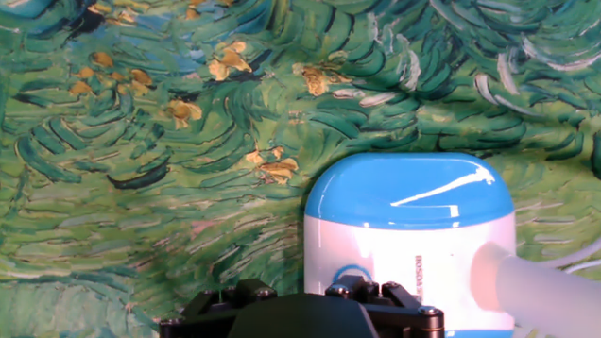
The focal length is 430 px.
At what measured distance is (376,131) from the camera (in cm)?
31.2

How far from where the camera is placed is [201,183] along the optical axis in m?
0.293

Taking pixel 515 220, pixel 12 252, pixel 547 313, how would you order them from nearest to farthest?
1. pixel 547 313
2. pixel 12 252
3. pixel 515 220

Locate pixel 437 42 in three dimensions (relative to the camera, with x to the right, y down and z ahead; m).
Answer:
(0.104, -0.096, 0.328)

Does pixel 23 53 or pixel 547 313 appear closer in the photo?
pixel 547 313

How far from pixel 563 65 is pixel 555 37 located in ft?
0.079

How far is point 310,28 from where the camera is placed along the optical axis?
0.310 m

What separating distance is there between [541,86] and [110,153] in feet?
1.085

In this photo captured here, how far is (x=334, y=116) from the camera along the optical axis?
1.017 ft

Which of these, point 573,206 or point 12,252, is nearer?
point 12,252

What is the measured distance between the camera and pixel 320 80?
304mm

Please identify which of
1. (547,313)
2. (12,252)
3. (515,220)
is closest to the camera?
(547,313)

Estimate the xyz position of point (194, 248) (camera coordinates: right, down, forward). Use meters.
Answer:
(-0.073, 0.055, 0.292)

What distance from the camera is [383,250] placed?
0.288 metres

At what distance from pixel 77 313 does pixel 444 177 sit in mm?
266

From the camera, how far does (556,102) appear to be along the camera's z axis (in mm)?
347

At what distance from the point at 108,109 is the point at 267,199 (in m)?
0.121

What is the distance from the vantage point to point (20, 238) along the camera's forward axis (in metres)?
0.275

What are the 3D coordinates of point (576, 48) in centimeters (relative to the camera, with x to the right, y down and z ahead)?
(22.8, -9.9, 35.1)

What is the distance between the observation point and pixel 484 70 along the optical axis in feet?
1.098

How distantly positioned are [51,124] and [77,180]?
0.040 metres

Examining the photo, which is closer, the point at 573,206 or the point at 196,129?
the point at 196,129

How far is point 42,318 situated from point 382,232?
0.230 meters
